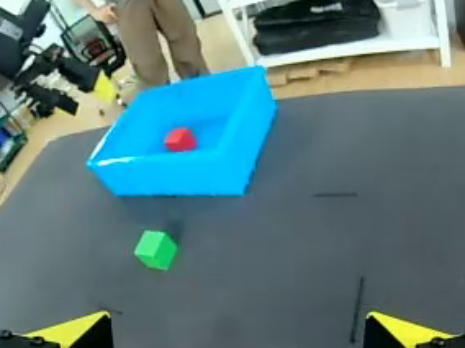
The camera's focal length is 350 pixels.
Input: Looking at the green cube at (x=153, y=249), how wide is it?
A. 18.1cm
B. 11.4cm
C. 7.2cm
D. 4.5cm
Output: D. 4.5cm
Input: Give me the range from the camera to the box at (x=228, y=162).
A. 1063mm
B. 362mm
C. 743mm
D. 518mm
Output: B. 362mm
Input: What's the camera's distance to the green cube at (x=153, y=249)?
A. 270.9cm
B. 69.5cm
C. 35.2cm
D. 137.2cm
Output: C. 35.2cm
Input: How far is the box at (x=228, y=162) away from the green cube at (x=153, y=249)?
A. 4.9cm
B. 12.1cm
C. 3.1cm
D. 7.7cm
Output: B. 12.1cm
